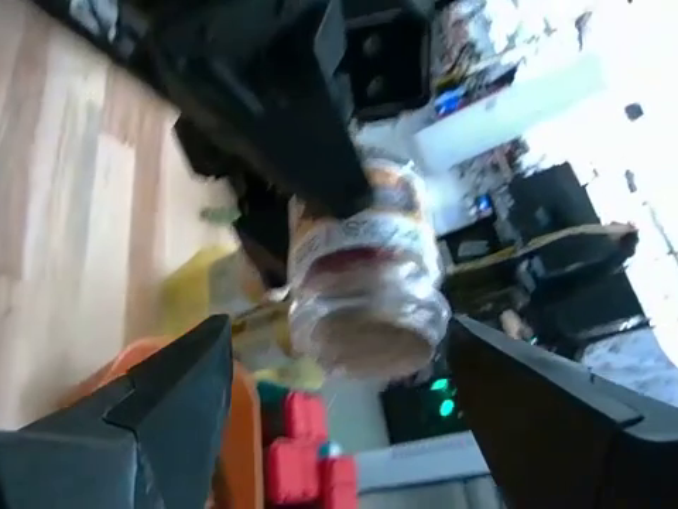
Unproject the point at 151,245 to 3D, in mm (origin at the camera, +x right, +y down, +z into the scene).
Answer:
(-187, -9, 445)

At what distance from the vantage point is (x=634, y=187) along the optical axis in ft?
12.711

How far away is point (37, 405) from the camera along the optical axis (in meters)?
0.297

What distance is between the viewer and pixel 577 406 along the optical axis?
6.9 centimetres

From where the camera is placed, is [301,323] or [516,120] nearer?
[301,323]

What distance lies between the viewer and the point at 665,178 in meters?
3.804

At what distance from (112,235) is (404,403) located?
2.571m

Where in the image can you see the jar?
[363, 255]

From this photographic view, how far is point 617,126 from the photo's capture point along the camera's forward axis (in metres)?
4.011

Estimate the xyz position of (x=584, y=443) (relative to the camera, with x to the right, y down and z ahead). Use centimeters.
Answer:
(3.5, 2.7, 6.8)

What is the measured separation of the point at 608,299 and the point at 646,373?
1004mm

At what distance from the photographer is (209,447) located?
8.5 centimetres

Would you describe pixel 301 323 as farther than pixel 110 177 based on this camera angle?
No

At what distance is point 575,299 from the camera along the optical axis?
8.767 ft

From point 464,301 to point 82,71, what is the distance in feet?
8.286

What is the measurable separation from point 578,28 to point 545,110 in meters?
0.802

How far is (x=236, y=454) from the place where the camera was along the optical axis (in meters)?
0.392

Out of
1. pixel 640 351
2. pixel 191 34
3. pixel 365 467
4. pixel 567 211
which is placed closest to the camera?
pixel 191 34
